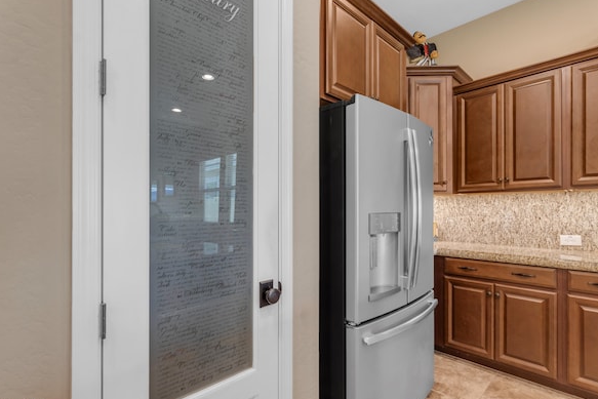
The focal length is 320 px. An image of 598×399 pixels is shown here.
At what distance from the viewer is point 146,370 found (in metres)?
0.89

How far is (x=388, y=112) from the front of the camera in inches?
69.6

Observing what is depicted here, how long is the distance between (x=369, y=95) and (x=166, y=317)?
1.71 m

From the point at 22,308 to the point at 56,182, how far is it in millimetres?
281

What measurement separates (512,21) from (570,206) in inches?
74.1

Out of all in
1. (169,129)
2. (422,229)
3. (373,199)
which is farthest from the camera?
(422,229)

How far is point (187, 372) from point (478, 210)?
3.29 m

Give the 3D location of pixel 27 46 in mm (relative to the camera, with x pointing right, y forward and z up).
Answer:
(-592, 714, 333)

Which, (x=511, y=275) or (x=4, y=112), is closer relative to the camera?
(x=4, y=112)

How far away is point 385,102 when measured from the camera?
7.18 ft

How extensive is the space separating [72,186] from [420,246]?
174 cm

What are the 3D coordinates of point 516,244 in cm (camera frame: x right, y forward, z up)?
(212, 311, -44)

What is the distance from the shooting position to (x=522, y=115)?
2792 millimetres

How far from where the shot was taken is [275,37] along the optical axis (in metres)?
1.26

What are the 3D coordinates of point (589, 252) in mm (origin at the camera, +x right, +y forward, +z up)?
(2414, 2646, -444)

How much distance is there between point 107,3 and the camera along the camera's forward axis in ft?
2.70

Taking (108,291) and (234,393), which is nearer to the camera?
(108,291)

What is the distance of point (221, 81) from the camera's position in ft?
3.61

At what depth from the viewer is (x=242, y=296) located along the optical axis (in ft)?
3.74

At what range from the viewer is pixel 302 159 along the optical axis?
1.38 metres

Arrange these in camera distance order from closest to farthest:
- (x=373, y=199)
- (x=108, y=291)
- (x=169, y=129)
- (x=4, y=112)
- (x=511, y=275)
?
(x=4, y=112), (x=108, y=291), (x=169, y=129), (x=373, y=199), (x=511, y=275)

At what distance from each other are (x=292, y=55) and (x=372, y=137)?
1.97 ft

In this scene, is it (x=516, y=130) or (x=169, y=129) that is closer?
(x=169, y=129)
